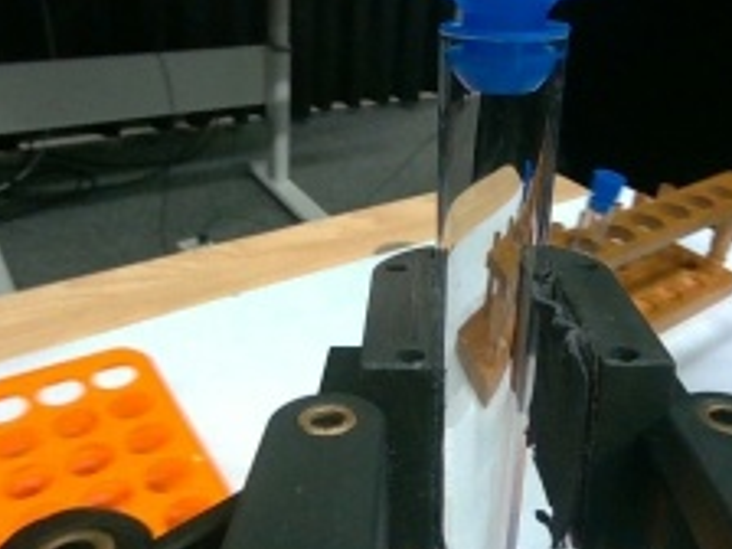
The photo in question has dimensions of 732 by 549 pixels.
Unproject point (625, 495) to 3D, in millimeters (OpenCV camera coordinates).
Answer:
(29, 25, 77)

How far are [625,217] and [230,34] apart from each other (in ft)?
6.392

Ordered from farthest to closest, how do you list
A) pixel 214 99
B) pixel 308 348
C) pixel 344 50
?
pixel 344 50 > pixel 214 99 > pixel 308 348

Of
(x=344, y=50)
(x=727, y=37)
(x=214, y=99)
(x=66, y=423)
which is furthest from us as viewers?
(x=344, y=50)

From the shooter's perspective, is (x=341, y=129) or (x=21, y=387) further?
(x=341, y=129)

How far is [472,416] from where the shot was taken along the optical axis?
85 mm

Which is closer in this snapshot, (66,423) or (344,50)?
(66,423)

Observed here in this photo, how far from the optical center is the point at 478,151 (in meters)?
0.071

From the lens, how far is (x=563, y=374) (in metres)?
0.080

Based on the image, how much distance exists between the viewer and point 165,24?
201.0 cm

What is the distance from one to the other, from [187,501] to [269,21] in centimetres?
168.1

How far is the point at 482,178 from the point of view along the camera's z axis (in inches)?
2.85

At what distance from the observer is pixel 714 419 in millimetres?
70

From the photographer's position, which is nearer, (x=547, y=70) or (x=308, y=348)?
(x=547, y=70)

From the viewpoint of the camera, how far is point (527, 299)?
0.080 meters

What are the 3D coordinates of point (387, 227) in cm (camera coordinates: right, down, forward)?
(1.9, -4.0, 61.0)

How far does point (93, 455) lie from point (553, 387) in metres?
0.249

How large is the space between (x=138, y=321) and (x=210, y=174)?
1678 mm

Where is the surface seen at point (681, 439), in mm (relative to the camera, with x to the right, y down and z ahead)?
(31, 16, 67)

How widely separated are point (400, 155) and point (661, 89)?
3.882 ft

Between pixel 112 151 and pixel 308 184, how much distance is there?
591 millimetres

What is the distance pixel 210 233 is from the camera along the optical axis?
5.920 ft

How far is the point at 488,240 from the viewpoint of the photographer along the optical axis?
0.248ft
